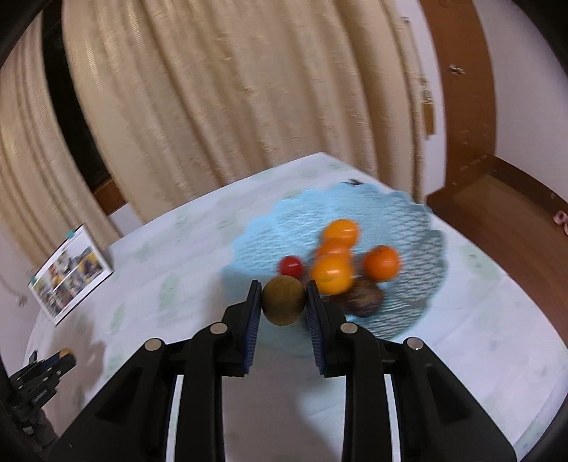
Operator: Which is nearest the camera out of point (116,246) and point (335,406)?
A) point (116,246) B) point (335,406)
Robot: B
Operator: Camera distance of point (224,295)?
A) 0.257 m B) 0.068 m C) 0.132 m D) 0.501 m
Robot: A
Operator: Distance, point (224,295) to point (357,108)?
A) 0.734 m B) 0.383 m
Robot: A
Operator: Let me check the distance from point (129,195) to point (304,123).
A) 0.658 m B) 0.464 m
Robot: A
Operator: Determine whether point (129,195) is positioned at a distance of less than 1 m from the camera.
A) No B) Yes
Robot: B
